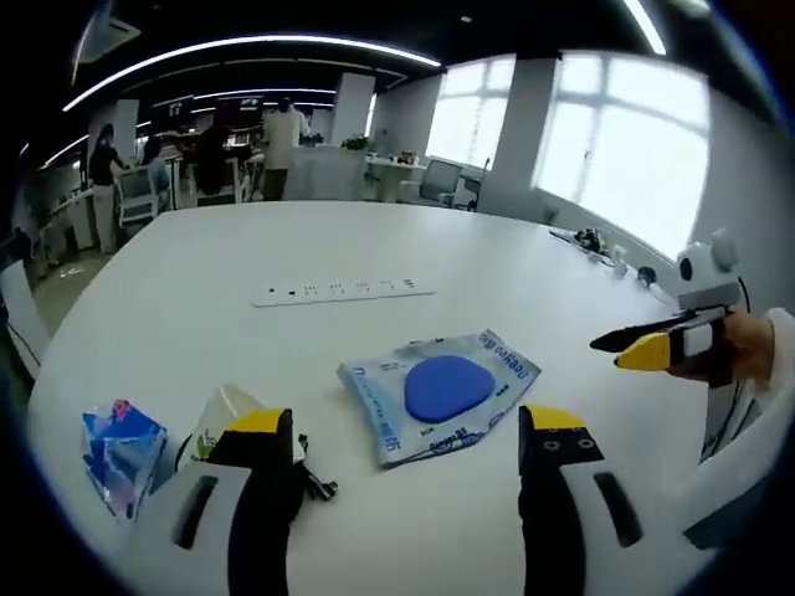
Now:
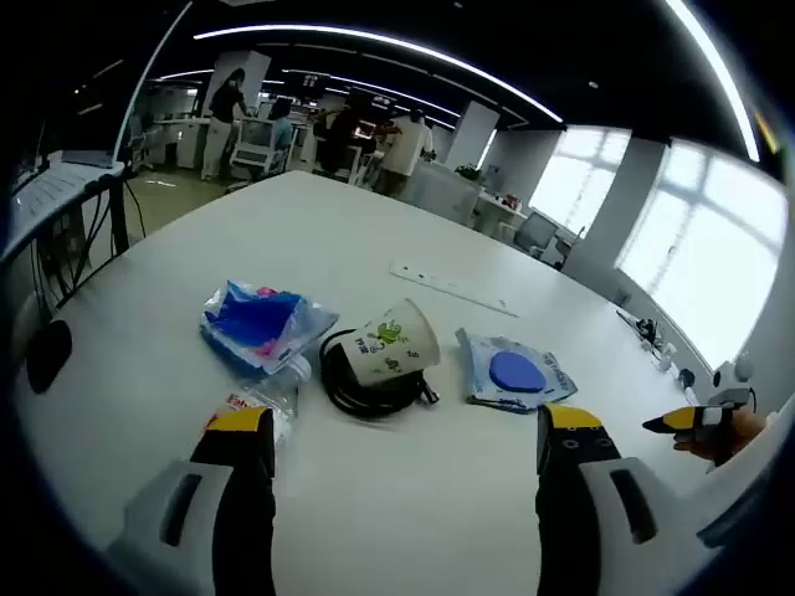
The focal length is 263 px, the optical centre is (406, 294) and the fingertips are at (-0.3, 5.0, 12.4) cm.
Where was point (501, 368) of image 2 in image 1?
[420, 393]
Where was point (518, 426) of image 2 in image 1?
[465, 466]
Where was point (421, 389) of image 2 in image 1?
[309, 484]
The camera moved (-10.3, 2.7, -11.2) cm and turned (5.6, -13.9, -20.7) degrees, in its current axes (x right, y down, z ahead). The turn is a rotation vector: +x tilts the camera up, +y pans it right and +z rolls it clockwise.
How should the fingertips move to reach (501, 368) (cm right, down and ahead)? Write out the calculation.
In image 1: (420, 393)
Lens distortion: small
Corrected for the turn = (420, 393) rotated by (-5.6, 13.9, 20.7) degrees = (443, 437)
Shift in y = 437 − 368 = 69 px
Pixels from centre = 437 − 294 = 143 px
Depth = (focal length × move down − pixels from centre × move ahead) / shift = (263 × 2.7 − 143 × (-11.2)) / 69 = (710.1 − (-1601.6)) / 69 = 2311.7 / 69 = 33.5 cm
Right of the camera ≈ 13.1 cm
Down from the camera ≈ 10.2 cm
From the fingertips = (right, down, depth) − fingertips = (13.1, 10.2, 33.5) − (-0.3, 5.0, 12.4) = (13.4, 5.2, 21.1) cm
If I closed now, would that point be between the fingertips? no
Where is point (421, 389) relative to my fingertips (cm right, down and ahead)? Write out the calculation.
In image 1: (309, 484)
Lens distortion: too large to triangulate
Depth by eye ≈ 26.3 cm
Right of the camera ≈ 1.6 cm
Down from the camera ≈ 10.0 cm
From the fingertips = (right, down, depth) − fingertips = (1.6, 10.0, 26.3) − (-0.3, 5.0, 12.4) = (1.9, 5.0, 13.9) cm
If I closed now, would that point be between the fingertips? no
